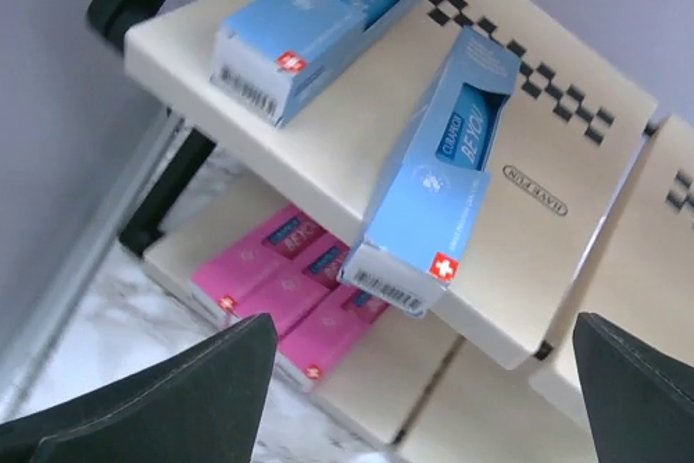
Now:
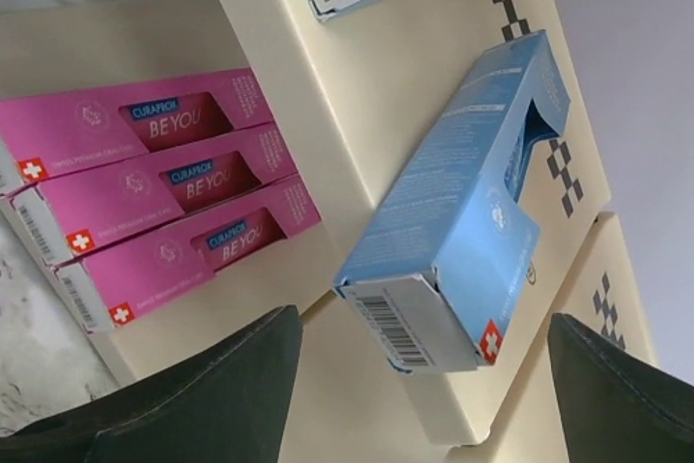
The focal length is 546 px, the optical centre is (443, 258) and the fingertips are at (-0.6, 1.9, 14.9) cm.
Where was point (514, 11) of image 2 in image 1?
[467, 18]
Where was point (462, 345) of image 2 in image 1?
[421, 277]
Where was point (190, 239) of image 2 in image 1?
[341, 306]
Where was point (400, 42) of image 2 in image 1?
[354, 106]
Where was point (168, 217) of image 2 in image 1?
[319, 297]
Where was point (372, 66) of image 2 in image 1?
[332, 133]
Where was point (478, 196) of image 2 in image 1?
[403, 177]
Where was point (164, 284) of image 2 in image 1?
[334, 342]
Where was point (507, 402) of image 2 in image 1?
[561, 314]
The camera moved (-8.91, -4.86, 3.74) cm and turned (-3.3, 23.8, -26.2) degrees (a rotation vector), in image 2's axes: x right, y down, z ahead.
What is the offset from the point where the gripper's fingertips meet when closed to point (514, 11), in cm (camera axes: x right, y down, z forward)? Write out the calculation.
In image 1: (467, 18)
Lens distortion: small
Corrected for the turn = (467, 18) rotated by (3.3, -23.8, 26.2) degrees = (358, -42)
Parallax in x = 358 - 514 = -156 px
Pixels from centre = 358 - 443 = -85 px
Depth = (focal length * move right - pixels from centre * move ahead) / parallax = (546 * (-8.91) - (-85) * 3.74) / (-156) = (-4864.86 - (-317.9)) / (-156) = -4546.96 / (-156) = 29.1 cm
Right of the camera = (x - centre x) * depth / focal length = (514 - 443) * 29.1 / 546 = 3.8 cm
Down from the camera = (y - centre y) * depth / focal length = (11 - 258) * 29.1 / 546 = -13.2 cm
Offset = (right, down, depth) - fingertips = (3.8, -13.2, 29.1) - (-0.6, 1.9, 14.9) = (4.4, -15.1, 14.2) cm
If I closed now, would that point be between the fingertips? no
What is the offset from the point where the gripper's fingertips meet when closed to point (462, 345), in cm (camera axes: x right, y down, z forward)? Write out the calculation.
In image 1: (421, 277)
Lens distortion: small
Corrected for the turn = (421, 277) rotated by (3.3, -23.8, 26.2) degrees = (185, 178)
Parallax in x = 185 - 462 = -277 px
Pixels from centre = 185 - 443 = -258 px
Depth = (focal length * move right - pixels from centre * move ahead) / parallax = (546 * (-8.91) - (-258) * 3.74) / (-277) = (-4864.86 - (-964.92)) / (-277) = -3899.94 / (-277) = 14.1 cm
Right of the camera = (x - centre x) * depth / focal length = (462 - 443) * 14.1 / 546 = 0.5 cm
Down from the camera = (y - centre y) * depth / focal length = (345 - 258) * 14.1 / 546 = 2.2 cm
Offset = (right, down, depth) - fingertips = (0.5, 2.2, 14.1) - (-0.6, 1.9, 14.9) = (1.1, 0.3, -0.8) cm
If I closed now, would that point be between the fingertips? yes
